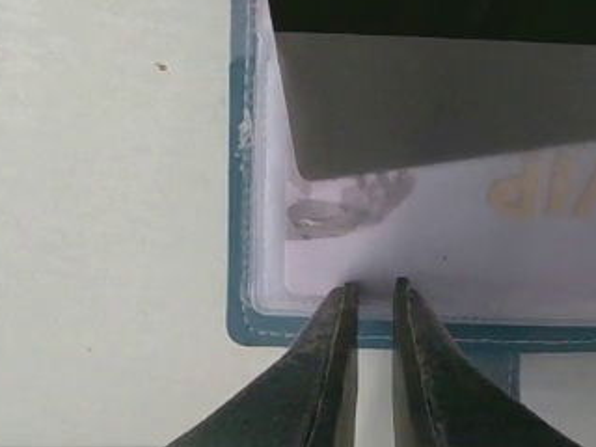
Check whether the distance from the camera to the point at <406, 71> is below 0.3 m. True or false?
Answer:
True.
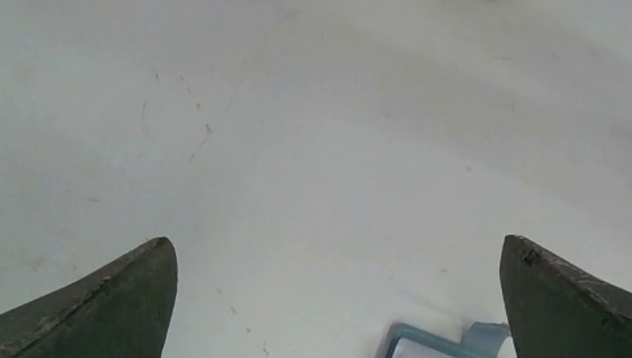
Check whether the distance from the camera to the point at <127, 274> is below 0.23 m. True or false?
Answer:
True.
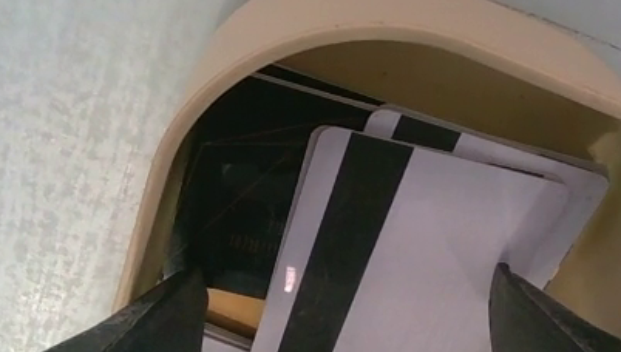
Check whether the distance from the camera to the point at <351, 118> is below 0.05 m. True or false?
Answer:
False.
